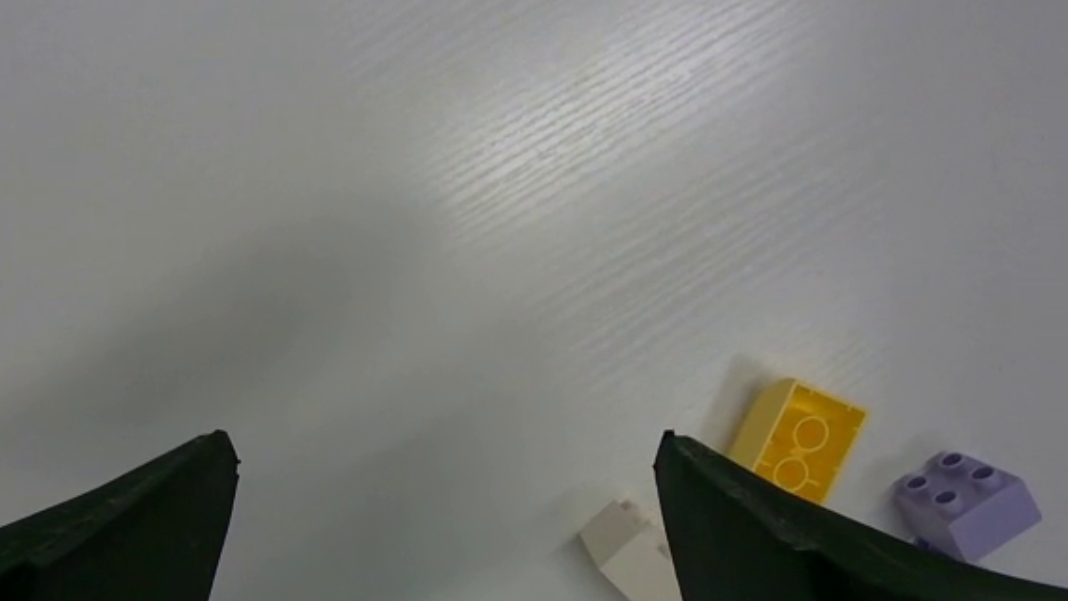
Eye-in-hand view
which way would the purple brick at (965,505) have to go, left or right, to be in the middle of the frame horizontally?

left

Fingers open to 20mm. Is the purple brick at (965,505) too wide for them? (yes/no)

yes

